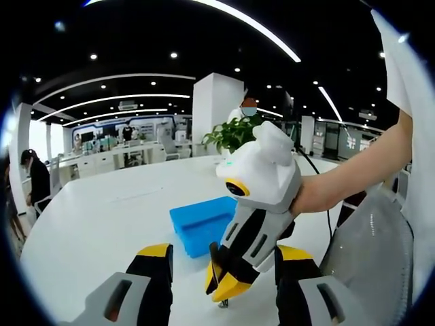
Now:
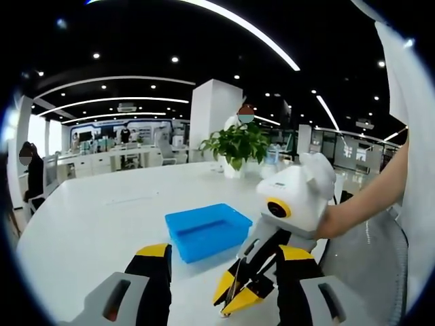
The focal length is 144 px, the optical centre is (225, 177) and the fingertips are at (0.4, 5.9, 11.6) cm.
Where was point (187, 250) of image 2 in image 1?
[192, 245]
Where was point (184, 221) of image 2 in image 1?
[189, 216]
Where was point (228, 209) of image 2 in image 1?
[232, 202]
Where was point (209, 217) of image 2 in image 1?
[213, 211]
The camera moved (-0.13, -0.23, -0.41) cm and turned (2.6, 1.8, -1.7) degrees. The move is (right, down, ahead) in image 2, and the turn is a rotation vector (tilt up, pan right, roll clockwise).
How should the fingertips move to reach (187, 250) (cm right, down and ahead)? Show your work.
Match in image 1: (192, 245)
Lens distortion: too large to triangulate
Depth by eye ≈ 22.1 cm
Right of the camera ≈ -6.6 cm
Down from the camera ≈ 12.9 cm
Offset = (right, down, depth) - fingertips = (-6.6, 12.9, 22.1) - (0.4, 5.9, 11.6) = (-7.0, 7.0, 10.5) cm
Between the fingers? no
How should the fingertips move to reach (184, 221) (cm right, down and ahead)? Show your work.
Match in image 1: (189, 216)
Lens distortion: small
Corrected for the turn = (189, 216) rotated by (-2.6, -1.8, 1.7) degrees = (182, 222)
Parallax in x = 182 - 184 = -2 px, too small to triangulate
Depth by eye ≈ 32.9 cm
Right of the camera ≈ -9.9 cm
Down from the camera ≈ 10.9 cm
Offset = (right, down, depth) - fingertips = (-9.9, 10.9, 32.9) - (0.4, 5.9, 11.6) = (-10.3, 5.0, 21.3) cm
Between the fingers? no
